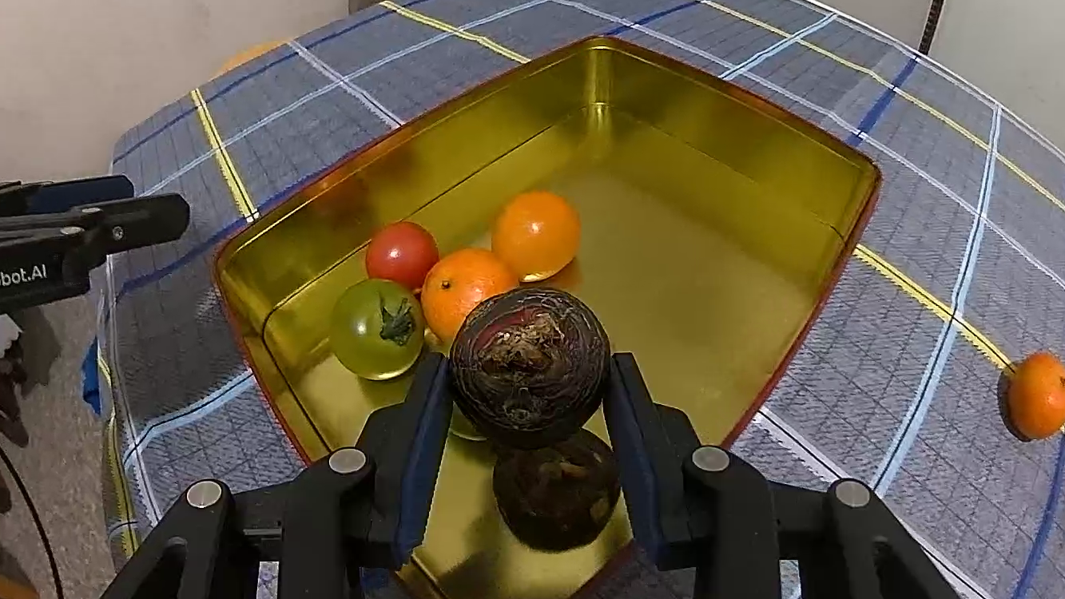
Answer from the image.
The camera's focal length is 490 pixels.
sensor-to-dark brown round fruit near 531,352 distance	0.103 meters.
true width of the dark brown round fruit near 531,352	0.036 meters.
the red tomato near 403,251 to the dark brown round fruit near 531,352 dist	0.099 meters.
